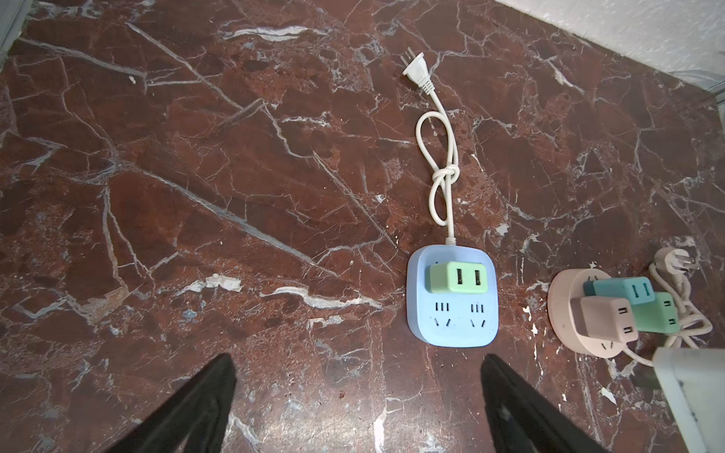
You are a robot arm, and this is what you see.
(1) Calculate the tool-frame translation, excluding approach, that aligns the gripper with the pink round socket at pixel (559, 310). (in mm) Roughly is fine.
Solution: You'd move 250 mm to the right and 142 mm down.
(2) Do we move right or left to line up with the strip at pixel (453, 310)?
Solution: My answer: right.
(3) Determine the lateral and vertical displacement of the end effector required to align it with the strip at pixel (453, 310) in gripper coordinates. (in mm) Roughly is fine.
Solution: To center the strip at pixel (453, 310) on the tool axis, the gripper moves 100 mm to the right and 106 mm down.
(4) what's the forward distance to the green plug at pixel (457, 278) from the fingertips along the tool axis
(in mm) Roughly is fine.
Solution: Still 121 mm.
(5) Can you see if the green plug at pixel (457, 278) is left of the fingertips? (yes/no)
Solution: No
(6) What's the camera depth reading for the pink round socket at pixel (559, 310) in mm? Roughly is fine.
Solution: Maybe 317 mm.
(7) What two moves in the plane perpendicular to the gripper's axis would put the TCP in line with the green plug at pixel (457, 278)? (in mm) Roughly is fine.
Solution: Aligning the claw with the green plug at pixel (457, 278) in gripper coordinates takes 88 mm to the right and 53 mm down.
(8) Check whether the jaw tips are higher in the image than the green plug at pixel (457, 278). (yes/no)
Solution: No.
